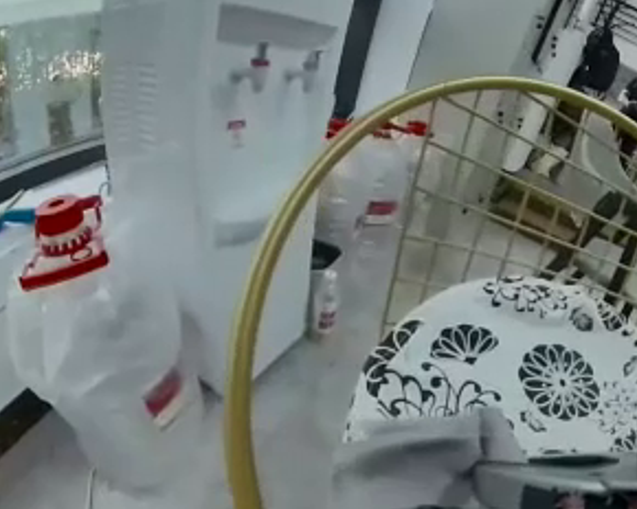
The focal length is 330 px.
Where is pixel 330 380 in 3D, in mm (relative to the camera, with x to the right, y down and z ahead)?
(26, 446, 1149)

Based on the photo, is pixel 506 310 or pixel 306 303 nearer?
pixel 506 310

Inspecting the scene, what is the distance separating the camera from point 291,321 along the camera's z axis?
3.985 ft

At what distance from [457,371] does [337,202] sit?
1166 millimetres

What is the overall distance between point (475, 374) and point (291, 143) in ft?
2.35

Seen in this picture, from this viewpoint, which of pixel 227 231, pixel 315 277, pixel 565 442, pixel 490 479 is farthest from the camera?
pixel 315 277

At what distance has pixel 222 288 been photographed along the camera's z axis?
0.87m

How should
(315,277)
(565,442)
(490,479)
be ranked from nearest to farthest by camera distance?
1. (490,479)
2. (565,442)
3. (315,277)

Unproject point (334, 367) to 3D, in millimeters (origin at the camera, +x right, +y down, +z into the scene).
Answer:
(47, 413, 1196)

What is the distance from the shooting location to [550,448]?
280mm

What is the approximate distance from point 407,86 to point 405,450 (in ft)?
5.63

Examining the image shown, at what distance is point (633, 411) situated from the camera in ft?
0.90

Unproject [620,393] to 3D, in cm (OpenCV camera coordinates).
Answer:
(40.6, 17.7, 29.5)

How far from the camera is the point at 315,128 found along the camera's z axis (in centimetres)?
91.4

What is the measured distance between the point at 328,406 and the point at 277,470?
0.27 meters

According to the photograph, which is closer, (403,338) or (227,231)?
(403,338)

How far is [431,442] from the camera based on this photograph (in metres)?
0.18

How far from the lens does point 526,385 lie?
329mm

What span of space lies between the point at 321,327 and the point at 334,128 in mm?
815

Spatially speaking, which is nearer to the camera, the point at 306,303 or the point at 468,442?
the point at 468,442

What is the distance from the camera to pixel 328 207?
58.01 inches

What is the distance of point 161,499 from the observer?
0.77 metres

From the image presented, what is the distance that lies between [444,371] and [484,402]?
63mm
